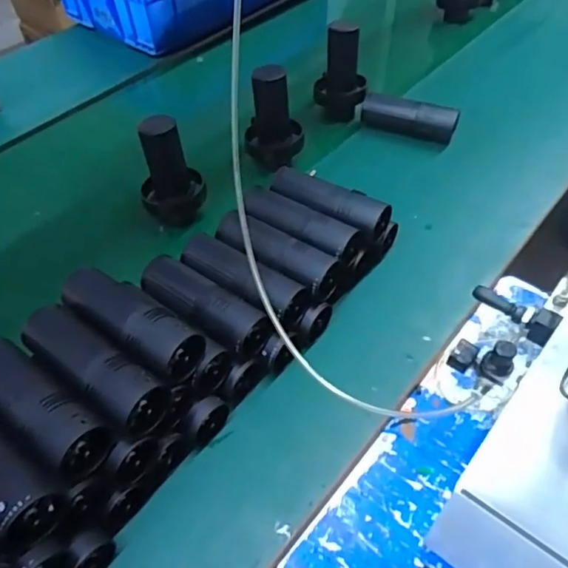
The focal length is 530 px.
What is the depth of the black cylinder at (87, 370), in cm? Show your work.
Edges: (30, 315), (159, 421)
Physical size ≈ 15.8 cm
Size in pixels = √((159 - 30)² + (421 - 315)²) = 167 px
Distance = focal length · physical size / size in pixels = 530 · 15.8 / 167 = 50.1 cm
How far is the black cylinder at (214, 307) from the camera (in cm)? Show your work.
Edges: (149, 263), (262, 346)
Physical size ≈ 16.3 cm
Size in pixels = √((262 - 149)² + (346 - 263)²) = 140 px
Distance = focal length · physical size / size in pixels = 530 · 16.3 / 140 = 61.7 cm
